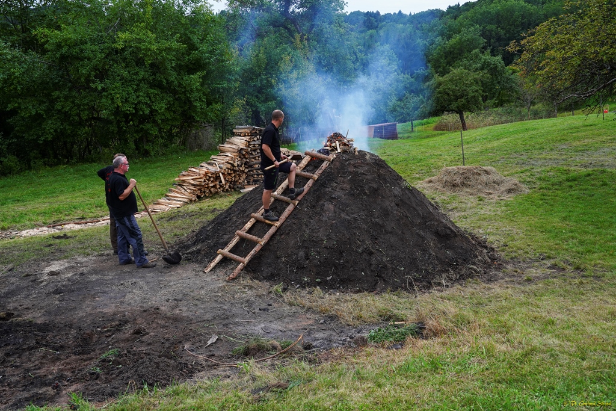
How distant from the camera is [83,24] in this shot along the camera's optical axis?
19.8 metres

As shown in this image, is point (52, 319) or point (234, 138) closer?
point (52, 319)

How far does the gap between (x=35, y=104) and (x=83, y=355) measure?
59.5 feet

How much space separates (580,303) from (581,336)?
142cm

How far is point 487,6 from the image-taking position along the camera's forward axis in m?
67.4

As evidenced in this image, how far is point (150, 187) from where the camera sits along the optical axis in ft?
53.9

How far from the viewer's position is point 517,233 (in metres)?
9.20

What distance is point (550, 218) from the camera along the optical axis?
9.98 meters

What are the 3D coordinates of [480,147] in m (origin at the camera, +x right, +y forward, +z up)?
(7.38, 19.53, 2.49)

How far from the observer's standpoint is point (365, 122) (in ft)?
56.6

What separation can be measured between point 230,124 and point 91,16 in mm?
10633

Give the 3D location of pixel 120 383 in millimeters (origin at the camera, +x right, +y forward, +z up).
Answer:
(-1718, 4199, -1633)

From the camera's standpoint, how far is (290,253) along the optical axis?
23.3 ft

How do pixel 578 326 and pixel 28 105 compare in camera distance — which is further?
pixel 28 105

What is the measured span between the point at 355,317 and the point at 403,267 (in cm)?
160

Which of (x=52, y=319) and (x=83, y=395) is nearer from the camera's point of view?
(x=83, y=395)

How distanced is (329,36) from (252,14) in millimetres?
6253

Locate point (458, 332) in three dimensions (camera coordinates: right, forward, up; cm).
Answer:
(157, 480, -133)

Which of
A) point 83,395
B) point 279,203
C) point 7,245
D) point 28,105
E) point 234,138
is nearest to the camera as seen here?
point 83,395

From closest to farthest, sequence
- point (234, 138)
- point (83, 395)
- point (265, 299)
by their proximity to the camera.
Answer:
point (83, 395) < point (265, 299) < point (234, 138)

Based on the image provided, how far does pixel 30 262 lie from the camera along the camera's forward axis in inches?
343

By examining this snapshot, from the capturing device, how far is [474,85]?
39.4 meters

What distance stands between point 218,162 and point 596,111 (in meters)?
21.9
